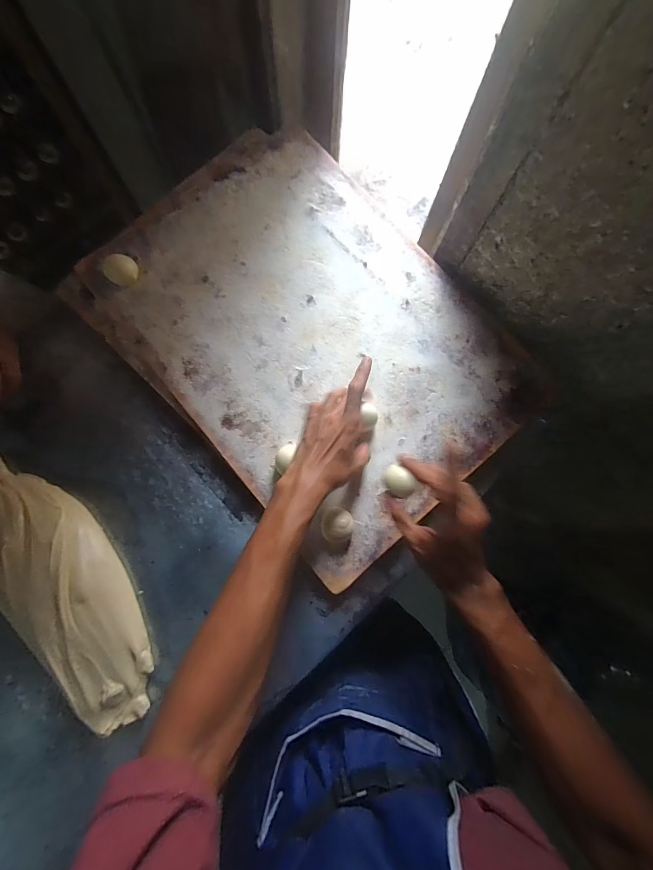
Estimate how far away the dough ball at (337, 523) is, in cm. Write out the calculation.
Opposite edges: (337, 507), (337, 544)
Actual span: about 4.7 cm
Span in pixels = 544 - 507 = 37 px
Focal length: about 350 px
Depth = focal length * actual span / span in pixels = 350 * 4.7 / 37 = 44.5 cm
